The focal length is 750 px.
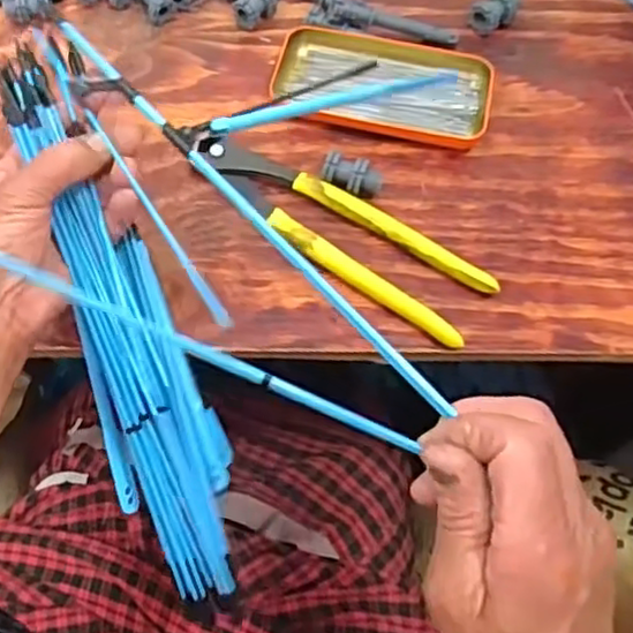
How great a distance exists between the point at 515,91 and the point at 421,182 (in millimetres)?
112

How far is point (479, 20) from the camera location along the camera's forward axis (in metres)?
0.56

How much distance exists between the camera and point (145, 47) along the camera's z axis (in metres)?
0.55

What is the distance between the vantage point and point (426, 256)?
18.92 inches

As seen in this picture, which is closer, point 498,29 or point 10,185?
point 10,185

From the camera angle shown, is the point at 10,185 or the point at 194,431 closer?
the point at 10,185

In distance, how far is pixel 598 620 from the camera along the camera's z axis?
32.1 centimetres

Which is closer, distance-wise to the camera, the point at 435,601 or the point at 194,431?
the point at 435,601

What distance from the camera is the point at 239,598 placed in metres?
0.57

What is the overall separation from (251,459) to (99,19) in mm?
393

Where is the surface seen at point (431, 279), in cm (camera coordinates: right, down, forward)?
(6.7, -2.6, 48.2)

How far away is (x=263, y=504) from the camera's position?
637 mm

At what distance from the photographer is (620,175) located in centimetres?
52.9

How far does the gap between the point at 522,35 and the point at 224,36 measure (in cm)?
22.6

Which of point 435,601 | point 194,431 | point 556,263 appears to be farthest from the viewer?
point 556,263

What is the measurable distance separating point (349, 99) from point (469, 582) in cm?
23.7

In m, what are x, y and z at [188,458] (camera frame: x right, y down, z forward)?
(-0.073, 0.076, 0.421)

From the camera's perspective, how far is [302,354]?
0.45 metres

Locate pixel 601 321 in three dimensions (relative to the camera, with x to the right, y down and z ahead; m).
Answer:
(0.160, -0.002, 0.483)

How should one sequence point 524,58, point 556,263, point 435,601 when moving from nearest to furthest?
point 435,601 → point 556,263 → point 524,58

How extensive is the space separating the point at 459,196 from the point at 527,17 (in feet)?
0.60

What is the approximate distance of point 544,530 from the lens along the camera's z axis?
30.6 cm

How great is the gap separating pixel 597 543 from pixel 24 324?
256mm
